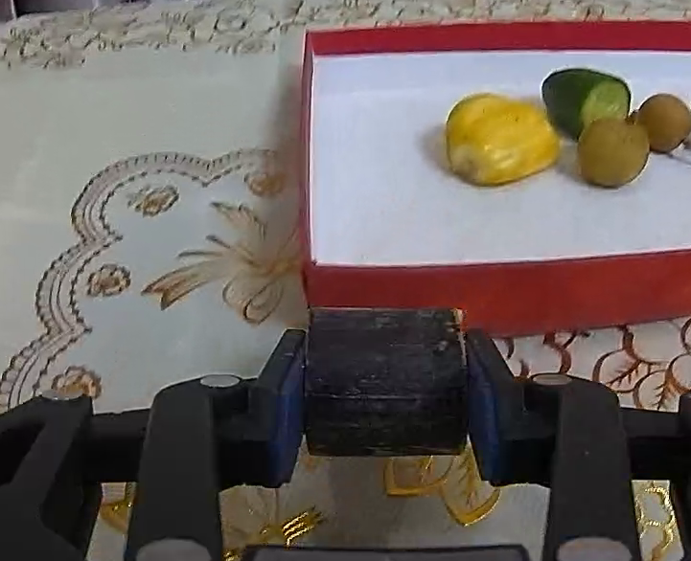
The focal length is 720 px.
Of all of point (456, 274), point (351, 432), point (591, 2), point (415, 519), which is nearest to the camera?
point (351, 432)

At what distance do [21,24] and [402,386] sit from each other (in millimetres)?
479

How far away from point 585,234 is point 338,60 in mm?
158

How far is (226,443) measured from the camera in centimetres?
9.8

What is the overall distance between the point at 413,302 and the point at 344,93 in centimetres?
17.1

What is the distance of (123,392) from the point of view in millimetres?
215

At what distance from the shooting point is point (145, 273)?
25.9 centimetres

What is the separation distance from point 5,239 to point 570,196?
23.3 cm

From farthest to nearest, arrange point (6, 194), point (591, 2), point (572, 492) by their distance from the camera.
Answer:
point (591, 2) > point (6, 194) > point (572, 492)

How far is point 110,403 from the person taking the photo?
0.21 m

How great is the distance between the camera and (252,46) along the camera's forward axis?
40.9cm

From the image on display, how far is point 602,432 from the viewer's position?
0.09 m

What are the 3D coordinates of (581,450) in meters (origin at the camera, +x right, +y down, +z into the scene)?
(0.028, 0.021, 0.082)

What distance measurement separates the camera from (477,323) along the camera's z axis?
0.711 ft

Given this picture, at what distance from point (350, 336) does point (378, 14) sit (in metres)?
0.36

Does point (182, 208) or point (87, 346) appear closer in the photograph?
point (87, 346)

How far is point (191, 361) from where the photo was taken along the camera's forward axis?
0.23 meters

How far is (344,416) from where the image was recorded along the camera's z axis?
130 millimetres

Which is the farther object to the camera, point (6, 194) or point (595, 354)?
point (6, 194)

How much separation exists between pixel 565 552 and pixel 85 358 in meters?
0.19

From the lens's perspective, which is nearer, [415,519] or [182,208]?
[415,519]

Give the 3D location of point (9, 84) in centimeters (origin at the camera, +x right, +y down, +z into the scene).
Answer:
(-20.5, -11.2, 38.9)

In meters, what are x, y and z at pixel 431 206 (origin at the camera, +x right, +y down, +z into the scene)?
(0.033, -0.029, 0.277)
